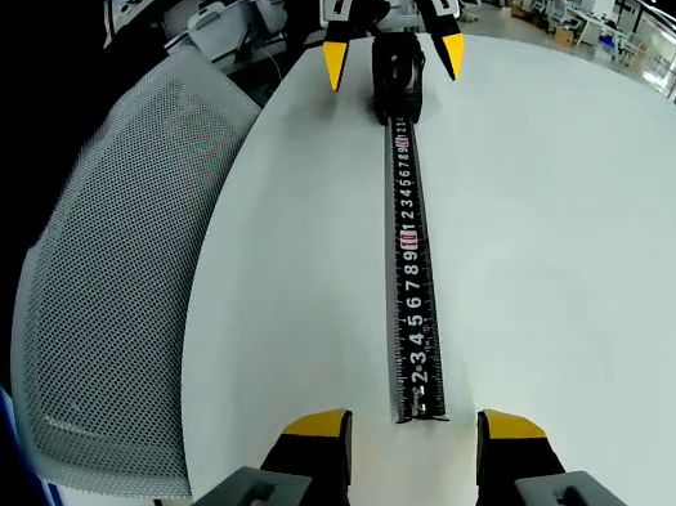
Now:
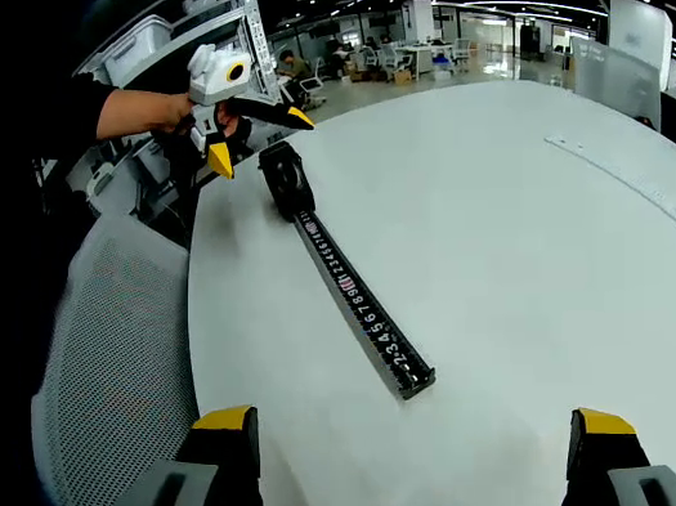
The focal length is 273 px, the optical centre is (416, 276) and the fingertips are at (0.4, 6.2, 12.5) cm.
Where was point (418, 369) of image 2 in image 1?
[432, 402]
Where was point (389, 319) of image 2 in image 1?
[434, 320]
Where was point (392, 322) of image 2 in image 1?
[435, 325]
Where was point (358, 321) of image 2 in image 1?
[398, 299]
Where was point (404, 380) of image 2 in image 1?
[409, 403]
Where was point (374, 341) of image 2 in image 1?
[402, 335]
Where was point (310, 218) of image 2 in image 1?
[407, 130]
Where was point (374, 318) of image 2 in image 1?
[417, 306]
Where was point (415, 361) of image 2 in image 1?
[434, 389]
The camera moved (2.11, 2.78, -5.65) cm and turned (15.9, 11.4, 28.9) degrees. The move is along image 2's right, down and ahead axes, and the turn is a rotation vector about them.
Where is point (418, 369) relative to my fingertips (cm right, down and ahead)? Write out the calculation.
In image 1: (432, 402)
Lens distortion: small
With the camera's turn undone = (432, 402) rotated by (-15.9, -11.4, -28.9) degrees = (467, 489)
Disparity in y = 489 - 369 = 120 px
Pixels from centre = 489 - 276 = 213 px
Depth = (focal length * move down - pixels from centre * move ahead) / disparity = (273 * 2.78 - 213 * (-5.65)) / 120 = (758.94 - (-1203.45)) / 120 = 1962.39 / 120 = 16.4 cm
Right of the camera ~ 0.2 cm
Down from the camera ~ 5.8 cm
Offset = (right, down, depth) - fingertips = (0.2, 5.8, 16.4) - (0.4, 6.2, 12.5) = (-0.2, -0.4, 3.9) cm
Between the fingers? no
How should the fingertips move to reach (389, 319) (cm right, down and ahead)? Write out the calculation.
In image 1: (434, 320)
Lens distortion: small
With the camera's turn undone = (434, 320) rotated by (-15.9, -11.4, -28.9) degrees = (421, 398)
Disparity in y = 398 - 319 = 79 px
Pixels from centre = 398 - 276 = 122 px
Depth = (focal length * move down - pixels from centre * move ahead) / disparity = (273 * 2.78 - 122 * (-5.65)) / 79 = (758.94 - (-689.3)) / 79 = 1448.24 / 79 = 18.3 cm
Right of the camera = (x - centre x) * depth / focal length = (389 - 416) * 18.3 / 273 = -1.8 cm
Down from the camera = (y - centre y) * depth / focal length = (319 - 276) * 18.3 / 273 = 2.9 cm
Offset = (right, down, depth) - fingertips = (-1.8, 2.9, 18.3) - (0.4, 6.2, 12.5) = (-2.2, -3.3, 5.8) cm
Between the fingers? no
